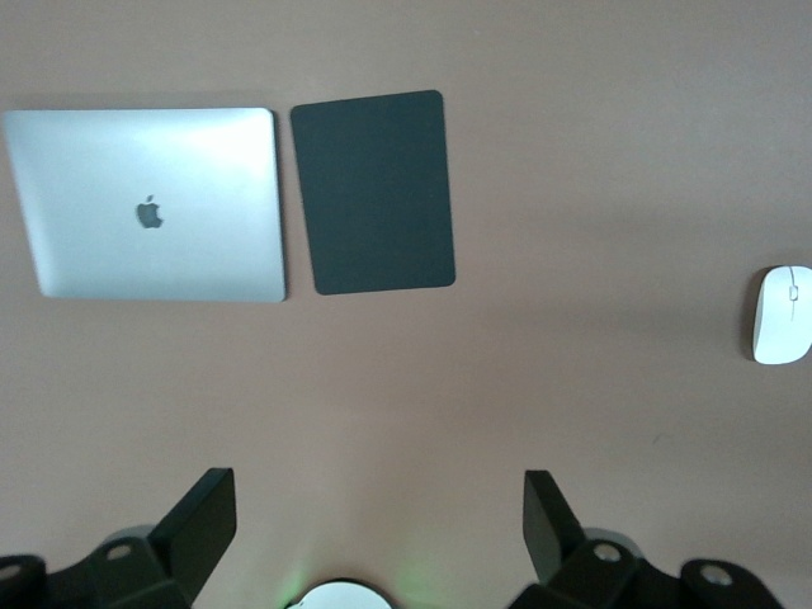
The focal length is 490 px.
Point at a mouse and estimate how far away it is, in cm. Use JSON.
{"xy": [779, 316], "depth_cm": 52.7}
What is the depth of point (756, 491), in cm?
61.2
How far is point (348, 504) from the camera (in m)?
0.660
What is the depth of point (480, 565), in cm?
67.4
